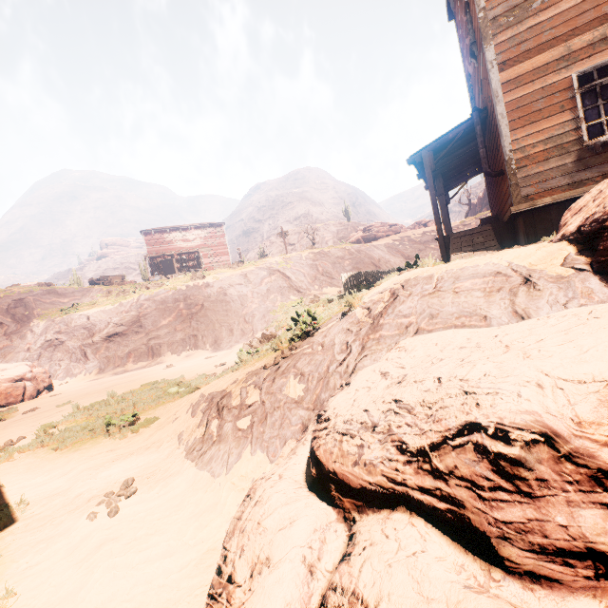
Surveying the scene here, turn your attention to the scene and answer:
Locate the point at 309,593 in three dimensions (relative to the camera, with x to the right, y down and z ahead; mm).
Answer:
(28, 1523, 1601)

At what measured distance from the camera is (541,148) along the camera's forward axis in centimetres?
663

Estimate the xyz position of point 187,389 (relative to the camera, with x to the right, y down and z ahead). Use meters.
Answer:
(-3.66, 2.70, 9.55)

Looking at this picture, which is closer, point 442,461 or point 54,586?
point 442,461

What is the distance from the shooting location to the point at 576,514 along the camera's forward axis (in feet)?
4.00

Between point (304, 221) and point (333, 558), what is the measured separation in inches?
2622

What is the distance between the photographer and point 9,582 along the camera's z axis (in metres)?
3.21

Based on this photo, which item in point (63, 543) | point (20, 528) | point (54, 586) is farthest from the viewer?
point (20, 528)

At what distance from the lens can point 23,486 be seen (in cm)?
552

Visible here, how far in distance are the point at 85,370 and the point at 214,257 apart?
23.3m

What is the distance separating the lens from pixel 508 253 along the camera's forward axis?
4.16m

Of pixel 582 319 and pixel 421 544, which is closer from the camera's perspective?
pixel 421 544

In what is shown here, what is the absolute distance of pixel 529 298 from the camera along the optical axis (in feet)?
10.7

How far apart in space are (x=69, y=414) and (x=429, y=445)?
1153 centimetres

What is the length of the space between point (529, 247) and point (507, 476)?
424 centimetres

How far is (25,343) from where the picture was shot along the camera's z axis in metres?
21.8

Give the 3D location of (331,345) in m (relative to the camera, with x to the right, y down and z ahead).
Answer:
(0.44, 0.67, 4.96)

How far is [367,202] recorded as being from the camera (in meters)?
79.8

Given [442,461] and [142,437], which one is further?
[142,437]

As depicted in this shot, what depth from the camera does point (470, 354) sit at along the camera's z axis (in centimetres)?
246

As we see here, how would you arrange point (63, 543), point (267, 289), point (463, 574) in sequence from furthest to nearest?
point (267, 289), point (63, 543), point (463, 574)

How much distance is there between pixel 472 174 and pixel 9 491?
18.1 metres

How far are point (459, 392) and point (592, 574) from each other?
82cm
